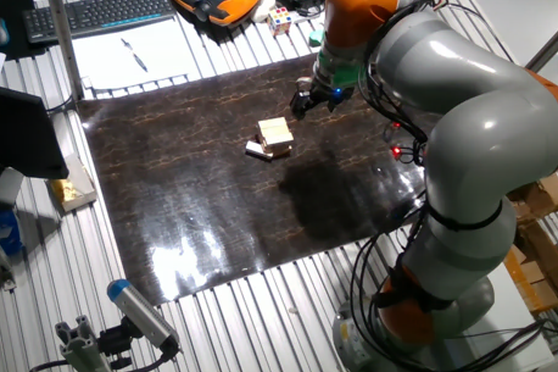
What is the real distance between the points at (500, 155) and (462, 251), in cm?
20.3
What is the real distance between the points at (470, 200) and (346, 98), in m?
0.60
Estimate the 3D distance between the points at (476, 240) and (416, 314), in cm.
18.8
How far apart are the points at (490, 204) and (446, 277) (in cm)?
17.9
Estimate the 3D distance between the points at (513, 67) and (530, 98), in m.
0.09
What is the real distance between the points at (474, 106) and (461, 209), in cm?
14.0
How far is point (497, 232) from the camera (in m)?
0.80
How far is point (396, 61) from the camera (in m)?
0.86
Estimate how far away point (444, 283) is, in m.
0.89
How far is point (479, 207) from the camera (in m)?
0.75
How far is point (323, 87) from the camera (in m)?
1.20
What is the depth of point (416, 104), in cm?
86.1
